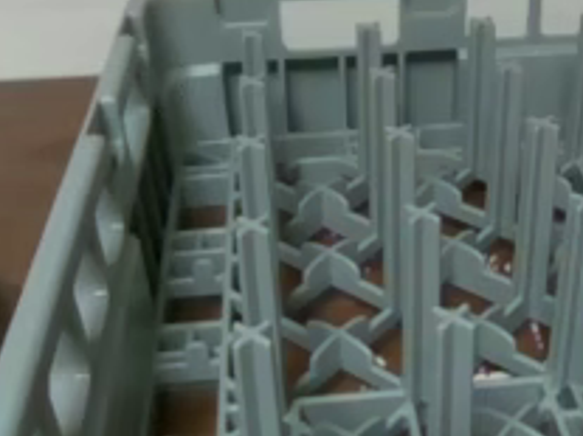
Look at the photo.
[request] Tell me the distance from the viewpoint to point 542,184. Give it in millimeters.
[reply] 344 mm from the camera.
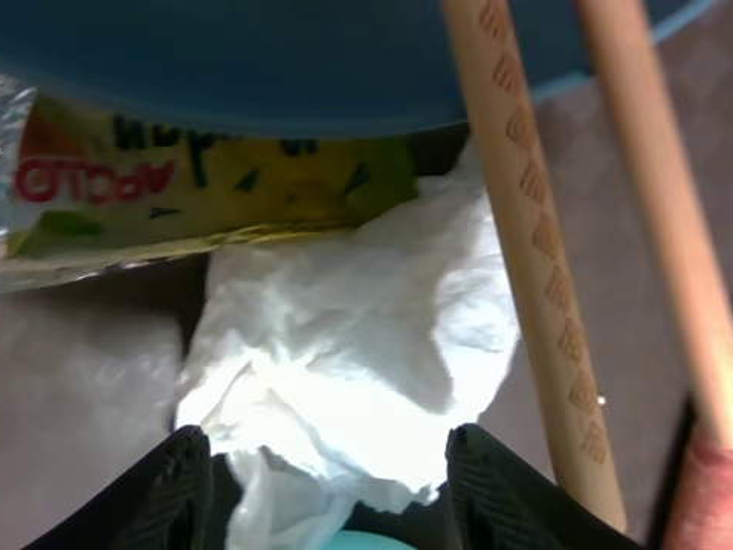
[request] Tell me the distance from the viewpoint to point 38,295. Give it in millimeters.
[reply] 107 mm from the camera.
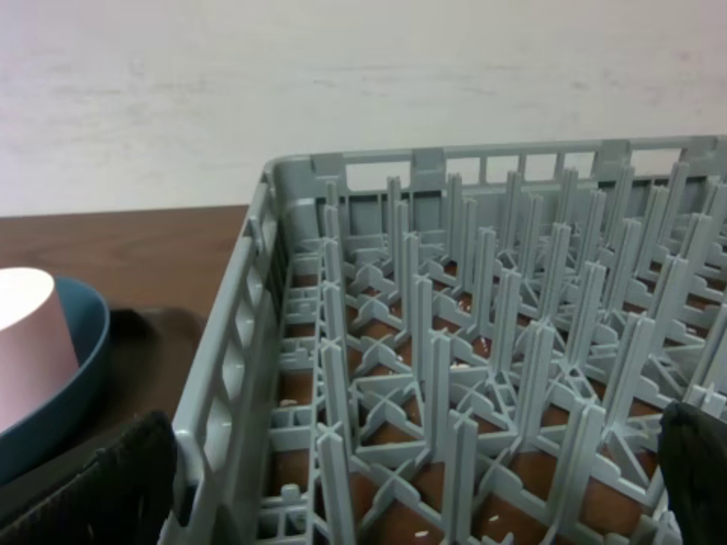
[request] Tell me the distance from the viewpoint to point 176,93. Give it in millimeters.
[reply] 541 mm from the camera.
